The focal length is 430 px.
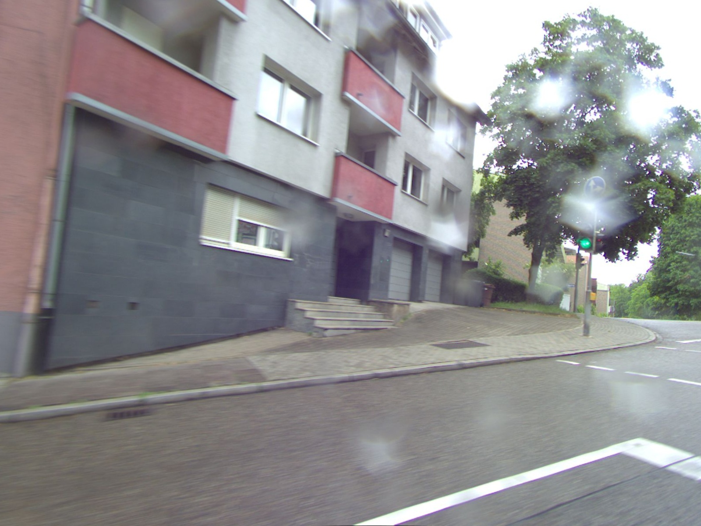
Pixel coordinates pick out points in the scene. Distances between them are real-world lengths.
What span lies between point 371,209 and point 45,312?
26.4 ft

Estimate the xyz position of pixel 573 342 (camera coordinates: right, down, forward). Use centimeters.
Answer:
(523, 180, 980)

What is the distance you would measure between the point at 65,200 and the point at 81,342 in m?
2.10

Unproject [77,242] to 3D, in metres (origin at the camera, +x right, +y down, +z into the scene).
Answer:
(-4.17, -0.31, 6.88)

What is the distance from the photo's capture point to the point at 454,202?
59.2ft

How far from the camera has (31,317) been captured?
660 cm

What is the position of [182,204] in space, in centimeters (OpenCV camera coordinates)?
(-311, -105, 825)

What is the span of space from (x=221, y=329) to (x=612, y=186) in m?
16.8

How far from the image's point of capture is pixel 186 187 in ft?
27.1

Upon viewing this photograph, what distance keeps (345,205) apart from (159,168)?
16.8 ft

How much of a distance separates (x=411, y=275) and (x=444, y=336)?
19.0ft

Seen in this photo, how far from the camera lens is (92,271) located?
23.0ft

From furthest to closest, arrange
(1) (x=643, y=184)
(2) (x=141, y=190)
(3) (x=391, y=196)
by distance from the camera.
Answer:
(1) (x=643, y=184), (3) (x=391, y=196), (2) (x=141, y=190)

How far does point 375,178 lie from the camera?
1260cm

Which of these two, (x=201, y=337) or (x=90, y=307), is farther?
(x=201, y=337)

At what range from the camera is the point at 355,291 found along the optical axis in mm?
13300

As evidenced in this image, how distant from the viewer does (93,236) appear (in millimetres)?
7035

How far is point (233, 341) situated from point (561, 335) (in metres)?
8.16

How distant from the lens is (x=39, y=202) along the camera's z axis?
6619mm

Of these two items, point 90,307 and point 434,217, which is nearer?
point 90,307

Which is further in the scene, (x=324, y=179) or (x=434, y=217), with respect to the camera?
(x=434, y=217)

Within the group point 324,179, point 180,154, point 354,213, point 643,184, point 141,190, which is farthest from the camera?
point 643,184

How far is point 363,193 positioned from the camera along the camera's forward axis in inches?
480
